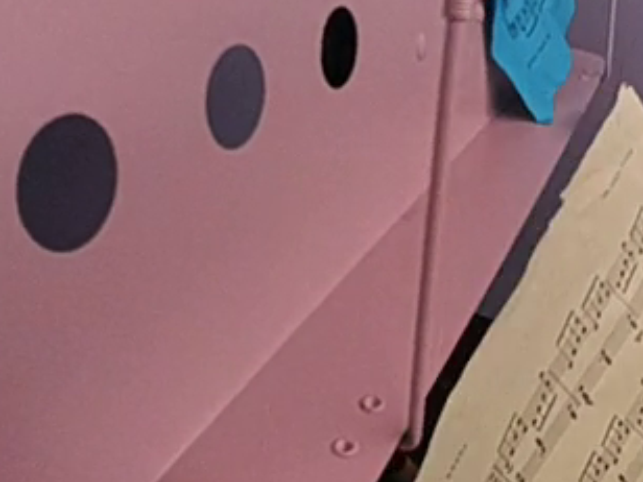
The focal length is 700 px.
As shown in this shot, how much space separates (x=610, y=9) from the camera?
732 mm

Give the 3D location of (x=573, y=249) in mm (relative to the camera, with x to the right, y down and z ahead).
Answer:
(92, 4, 246)

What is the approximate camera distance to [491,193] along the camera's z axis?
24.2cm

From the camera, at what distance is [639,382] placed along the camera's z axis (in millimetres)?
250

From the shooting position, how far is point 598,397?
0.24m

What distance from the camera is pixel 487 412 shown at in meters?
0.23

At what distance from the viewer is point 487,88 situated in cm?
27.0

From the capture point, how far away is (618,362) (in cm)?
24.8

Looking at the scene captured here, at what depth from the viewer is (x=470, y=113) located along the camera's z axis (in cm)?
25.9

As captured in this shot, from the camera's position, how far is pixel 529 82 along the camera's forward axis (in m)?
0.28
